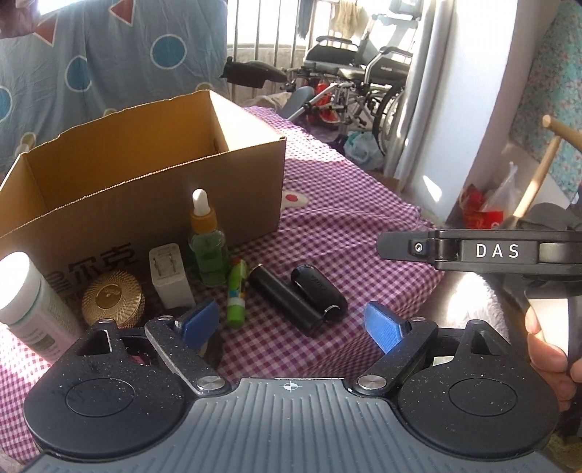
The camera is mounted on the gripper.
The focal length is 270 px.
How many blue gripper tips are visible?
There are two blue gripper tips.
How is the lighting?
The scene is brightly lit, with daylight coming in from the background.
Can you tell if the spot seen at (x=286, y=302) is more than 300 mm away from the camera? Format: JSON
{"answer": false}
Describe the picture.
A black gripper reaches over a checked tablecloth holding small bottles, dark objects and an open brown box, with a wheelchair in the background.
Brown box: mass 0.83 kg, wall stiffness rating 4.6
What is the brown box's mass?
0.83 kg
